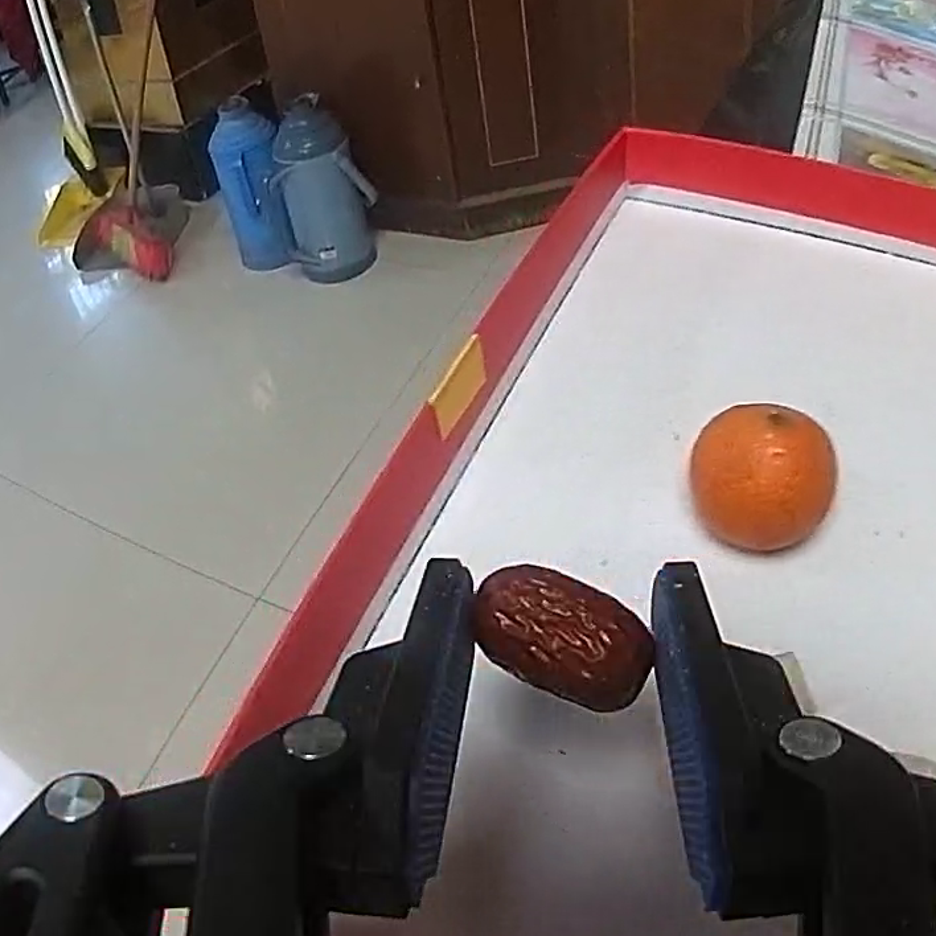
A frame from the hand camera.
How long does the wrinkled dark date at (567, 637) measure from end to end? roughly 2.7 cm
